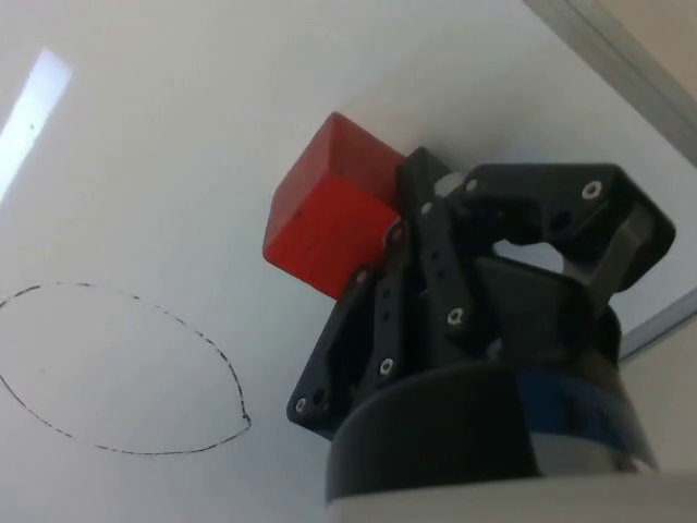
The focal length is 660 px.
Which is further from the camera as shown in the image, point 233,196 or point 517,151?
point 233,196

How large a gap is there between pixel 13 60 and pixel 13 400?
21.9 cm

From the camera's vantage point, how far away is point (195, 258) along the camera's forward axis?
12.61 inches

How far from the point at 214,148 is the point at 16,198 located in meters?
0.10

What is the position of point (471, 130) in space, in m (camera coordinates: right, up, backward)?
(0.049, 0.058, -0.271)

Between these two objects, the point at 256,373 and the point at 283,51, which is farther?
the point at 256,373

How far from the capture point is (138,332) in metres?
0.35

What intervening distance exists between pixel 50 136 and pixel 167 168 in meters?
0.05

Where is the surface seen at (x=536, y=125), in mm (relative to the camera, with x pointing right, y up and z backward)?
(75, 59, -268)

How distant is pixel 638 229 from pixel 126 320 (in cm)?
26.9

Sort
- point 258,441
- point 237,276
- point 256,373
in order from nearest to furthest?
point 237,276, point 256,373, point 258,441

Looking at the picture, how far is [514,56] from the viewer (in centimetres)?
25.1

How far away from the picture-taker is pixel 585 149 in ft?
0.90

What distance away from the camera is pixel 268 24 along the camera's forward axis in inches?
9.76

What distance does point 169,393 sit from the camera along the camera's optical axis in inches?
15.20

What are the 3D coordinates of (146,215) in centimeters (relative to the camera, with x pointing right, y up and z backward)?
(-9.4, 2.7, -30.5)

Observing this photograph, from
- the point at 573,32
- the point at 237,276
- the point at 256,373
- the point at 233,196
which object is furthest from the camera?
the point at 256,373

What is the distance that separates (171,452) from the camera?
424mm

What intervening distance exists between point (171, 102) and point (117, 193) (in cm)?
5.4

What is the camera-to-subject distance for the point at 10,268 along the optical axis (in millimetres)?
330

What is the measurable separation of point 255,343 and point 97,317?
3.26 inches

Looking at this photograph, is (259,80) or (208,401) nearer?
(259,80)

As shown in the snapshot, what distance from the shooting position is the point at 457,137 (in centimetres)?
27.3
